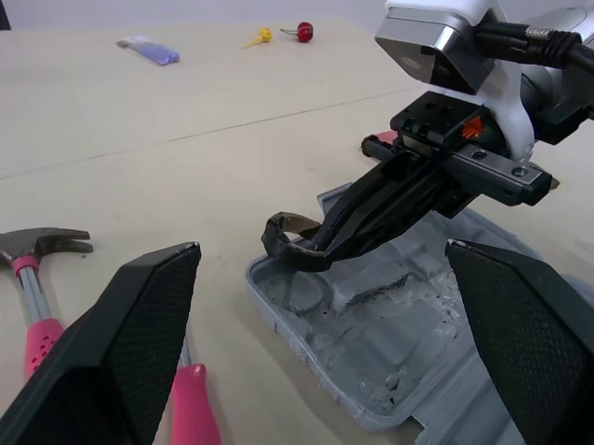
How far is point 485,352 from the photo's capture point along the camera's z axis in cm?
8.6

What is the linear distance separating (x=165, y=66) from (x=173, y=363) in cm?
53.1

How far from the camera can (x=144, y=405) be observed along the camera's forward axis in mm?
68

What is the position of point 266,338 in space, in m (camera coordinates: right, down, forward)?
(-0.019, 0.068, 0.212)

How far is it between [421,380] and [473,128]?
13.4 centimetres

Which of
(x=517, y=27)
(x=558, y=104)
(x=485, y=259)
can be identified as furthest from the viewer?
(x=558, y=104)

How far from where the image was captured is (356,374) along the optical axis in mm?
196

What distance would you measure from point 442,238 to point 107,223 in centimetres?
25.8

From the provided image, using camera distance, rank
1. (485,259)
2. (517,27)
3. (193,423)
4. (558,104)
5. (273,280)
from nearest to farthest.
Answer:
(485,259)
(517,27)
(193,423)
(558,104)
(273,280)

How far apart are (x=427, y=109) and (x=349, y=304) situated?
0.12m

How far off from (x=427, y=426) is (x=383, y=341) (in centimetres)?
5.3

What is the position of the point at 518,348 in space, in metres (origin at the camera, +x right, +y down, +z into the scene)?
(0.044, 0.025, 0.072)

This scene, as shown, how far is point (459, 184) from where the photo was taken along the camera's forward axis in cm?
18.9

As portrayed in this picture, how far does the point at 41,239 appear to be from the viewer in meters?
0.23

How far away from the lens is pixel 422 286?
0.831 feet

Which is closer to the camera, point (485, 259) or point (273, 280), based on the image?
point (485, 259)

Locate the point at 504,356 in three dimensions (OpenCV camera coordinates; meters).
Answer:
(0.044, 0.029, 0.077)

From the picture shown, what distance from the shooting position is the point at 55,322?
191mm

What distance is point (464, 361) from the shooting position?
205 mm

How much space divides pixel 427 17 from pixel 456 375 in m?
0.18

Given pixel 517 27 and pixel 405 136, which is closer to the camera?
pixel 517 27

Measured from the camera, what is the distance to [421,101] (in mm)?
191

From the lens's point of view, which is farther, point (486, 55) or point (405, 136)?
point (405, 136)
